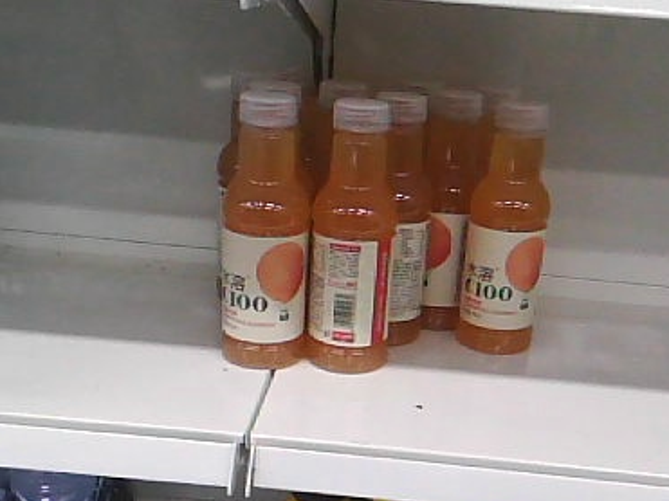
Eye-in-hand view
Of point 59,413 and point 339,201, point 339,201 is higher.
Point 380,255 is 95 mm above the shelf.
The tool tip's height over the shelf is 220 mm.
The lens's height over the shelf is 300 mm.
